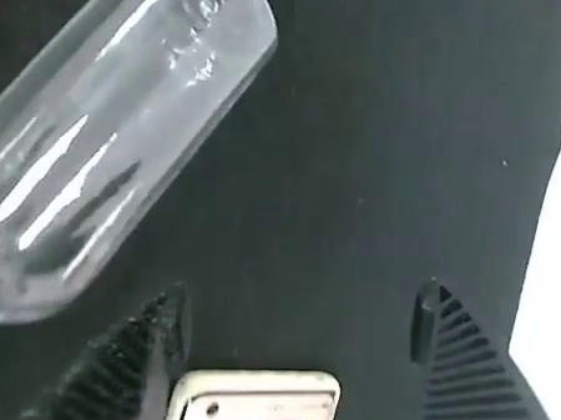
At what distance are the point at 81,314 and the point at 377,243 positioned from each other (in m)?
0.12

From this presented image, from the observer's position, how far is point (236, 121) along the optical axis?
0.582ft

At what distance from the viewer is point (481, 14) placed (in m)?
0.24

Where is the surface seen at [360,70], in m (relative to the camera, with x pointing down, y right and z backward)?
(-0.050, 0.029, -0.206)

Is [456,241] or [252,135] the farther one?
[456,241]

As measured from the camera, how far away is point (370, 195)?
0.22m

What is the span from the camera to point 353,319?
223 mm

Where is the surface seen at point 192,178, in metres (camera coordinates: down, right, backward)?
(-0.009, -0.027, -0.170)

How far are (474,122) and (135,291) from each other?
0.16 metres

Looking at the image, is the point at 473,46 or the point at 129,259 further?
the point at 473,46

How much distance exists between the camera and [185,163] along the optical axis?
0.17 meters

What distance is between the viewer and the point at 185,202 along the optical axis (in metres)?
0.17

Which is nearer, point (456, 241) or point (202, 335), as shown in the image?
point (202, 335)

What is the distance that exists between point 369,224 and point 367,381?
0.07 m

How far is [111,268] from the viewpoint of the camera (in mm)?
161

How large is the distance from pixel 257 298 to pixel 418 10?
4.89 inches

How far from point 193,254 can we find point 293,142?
5.2cm

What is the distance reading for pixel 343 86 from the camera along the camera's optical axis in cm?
20.2

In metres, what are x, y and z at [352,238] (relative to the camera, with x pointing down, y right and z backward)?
(0.011, 0.028, -0.216)

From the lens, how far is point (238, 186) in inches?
7.20

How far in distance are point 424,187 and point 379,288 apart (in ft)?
0.15
